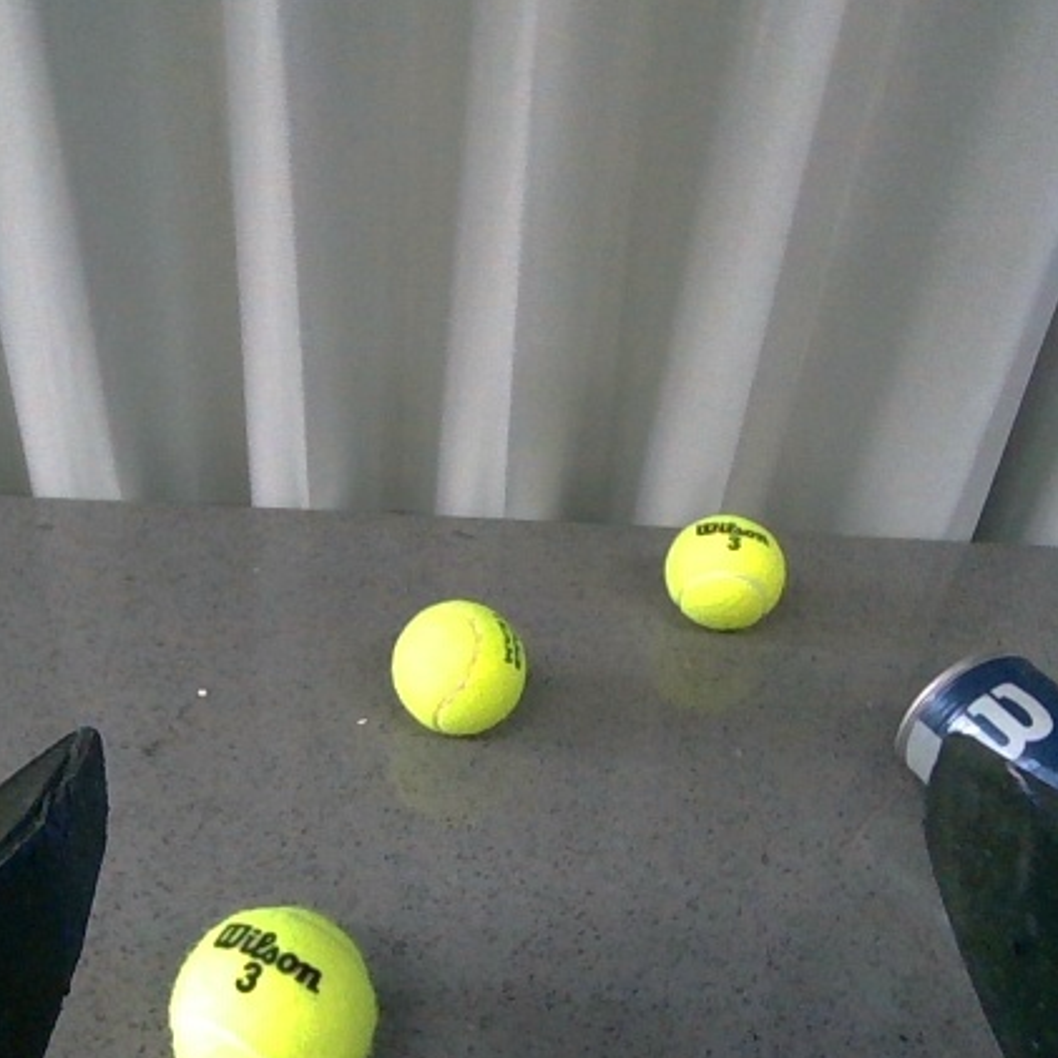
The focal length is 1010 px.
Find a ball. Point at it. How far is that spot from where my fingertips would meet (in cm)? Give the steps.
Where the fingertips would meet: pixel (504, 774), depth: about 10.2 cm
Ball: pixel (270, 1014), depth: about 31.1 cm
Ahead = object depth - fingertip depth = 31.1 - 10.2 = 20.9 cm
Right of the fingertips: about -5.4 cm
Down from the fingertips: about 11.9 cm
Total distance = sqrt(ahead^2 + right^2 + down^2) = sqrt(20.9^2 + (-5.4)^2 + 11.9^2) = 24.6 cm
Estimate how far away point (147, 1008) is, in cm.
37.0
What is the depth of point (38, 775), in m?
0.089
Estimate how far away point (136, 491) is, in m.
0.729
